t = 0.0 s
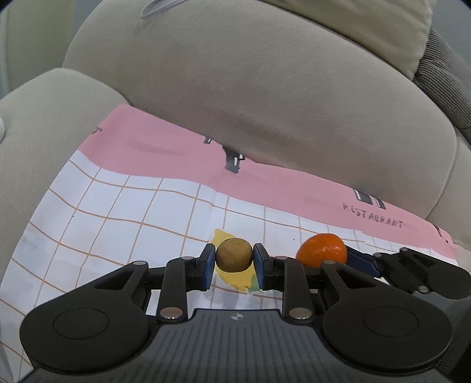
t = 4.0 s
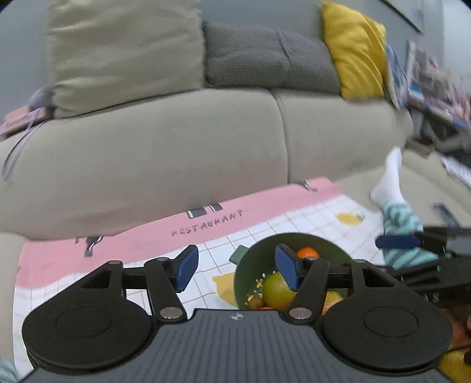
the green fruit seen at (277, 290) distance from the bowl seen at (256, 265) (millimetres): 62
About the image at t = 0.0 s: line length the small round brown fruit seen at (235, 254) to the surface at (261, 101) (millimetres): 275
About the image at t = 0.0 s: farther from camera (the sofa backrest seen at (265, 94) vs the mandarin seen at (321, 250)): sofa backrest
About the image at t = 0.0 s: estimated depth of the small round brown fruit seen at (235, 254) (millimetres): 139
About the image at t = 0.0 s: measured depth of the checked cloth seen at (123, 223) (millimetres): 211
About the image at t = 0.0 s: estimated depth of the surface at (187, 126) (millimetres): 358
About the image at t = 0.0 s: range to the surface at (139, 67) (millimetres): 310
